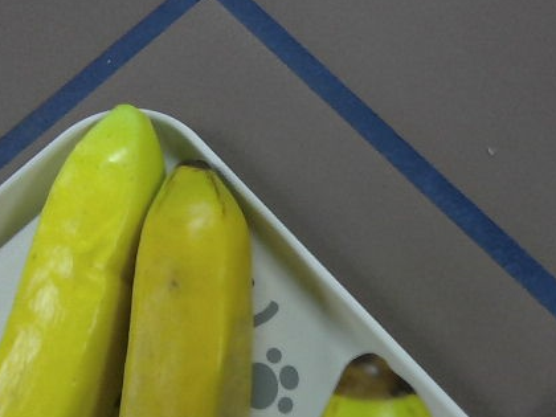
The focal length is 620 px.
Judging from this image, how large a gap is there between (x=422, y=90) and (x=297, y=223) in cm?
6.8

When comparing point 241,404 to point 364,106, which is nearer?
point 241,404

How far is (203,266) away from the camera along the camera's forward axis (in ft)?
0.591

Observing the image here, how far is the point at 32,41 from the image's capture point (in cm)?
25.2

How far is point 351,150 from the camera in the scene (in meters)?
0.222

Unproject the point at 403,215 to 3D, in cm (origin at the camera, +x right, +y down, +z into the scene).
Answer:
(4.4, 0.2, 21.3)

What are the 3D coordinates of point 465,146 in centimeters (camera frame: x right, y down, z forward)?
(6.7, -2.2, 21.7)

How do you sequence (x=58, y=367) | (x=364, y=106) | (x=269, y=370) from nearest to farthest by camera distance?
(x=58, y=367)
(x=269, y=370)
(x=364, y=106)

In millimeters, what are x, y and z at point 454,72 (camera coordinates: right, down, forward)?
(66, -51, 225)

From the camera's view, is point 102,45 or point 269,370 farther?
point 102,45

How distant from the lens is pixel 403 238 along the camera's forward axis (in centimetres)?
21.1

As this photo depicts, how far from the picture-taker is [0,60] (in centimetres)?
25.1

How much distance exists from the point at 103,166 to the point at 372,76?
101mm

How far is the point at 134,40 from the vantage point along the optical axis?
24.6 cm

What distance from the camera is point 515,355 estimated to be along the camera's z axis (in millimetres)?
195

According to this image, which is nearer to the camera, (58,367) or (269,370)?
(58,367)

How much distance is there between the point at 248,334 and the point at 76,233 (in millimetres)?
60

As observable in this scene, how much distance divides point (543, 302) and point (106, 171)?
0.484 feet

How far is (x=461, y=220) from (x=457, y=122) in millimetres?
37

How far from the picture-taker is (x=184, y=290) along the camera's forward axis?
0.584ft

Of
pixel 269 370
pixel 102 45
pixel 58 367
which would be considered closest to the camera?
pixel 58 367

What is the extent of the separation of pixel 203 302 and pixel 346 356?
0.054 metres

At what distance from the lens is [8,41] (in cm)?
25.3
